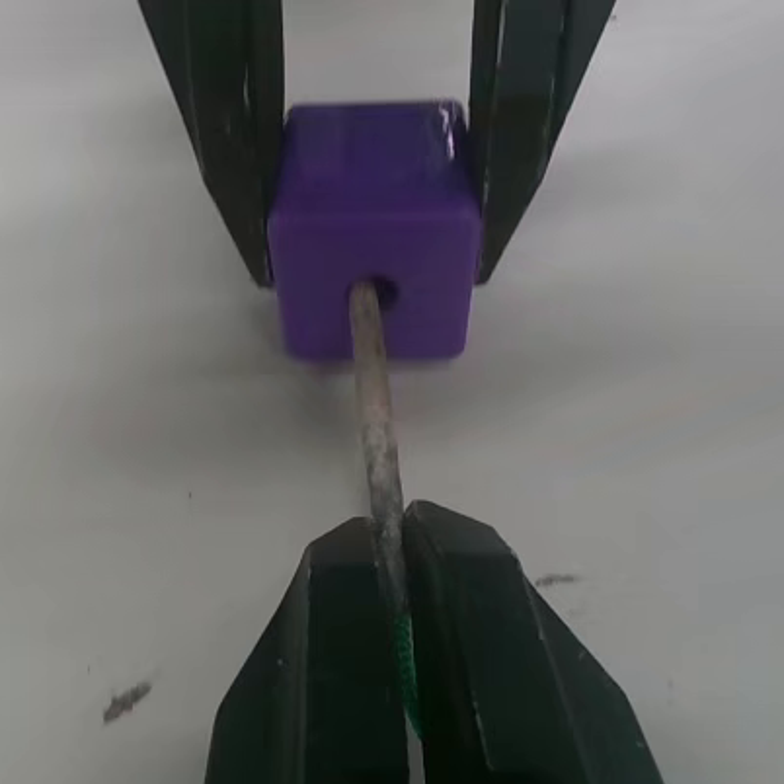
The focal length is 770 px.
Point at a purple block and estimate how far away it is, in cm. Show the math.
Pixel: (373, 199)
Opposite edges: (269, 233), (480, 229)
Size in pixels = √((480 − 269)² + (233 − 229)²) = 211 px
Physical size ≈ 2.9 cm
Depth = focal length × physical size ÷ size in pixels = 770 × 2.9 ÷ 211 = 10.6 cm
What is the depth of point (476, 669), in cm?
6.6
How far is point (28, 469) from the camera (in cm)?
12.6
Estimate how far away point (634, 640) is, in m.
0.103
